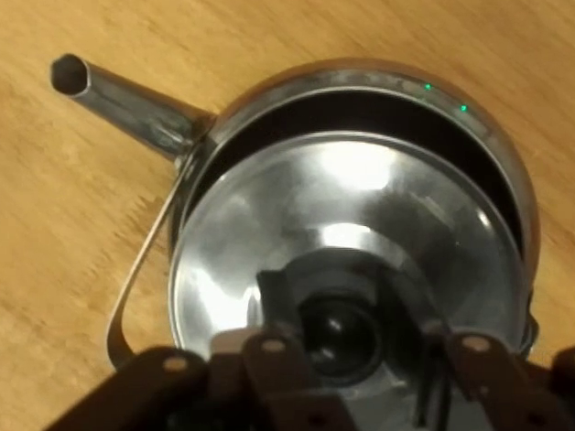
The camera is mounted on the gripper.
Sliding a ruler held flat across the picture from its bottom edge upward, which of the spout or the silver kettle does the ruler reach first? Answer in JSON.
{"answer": "the silver kettle"}

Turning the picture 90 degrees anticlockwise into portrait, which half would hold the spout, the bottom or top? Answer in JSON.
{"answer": "bottom"}

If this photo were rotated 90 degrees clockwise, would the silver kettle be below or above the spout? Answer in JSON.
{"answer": "below"}

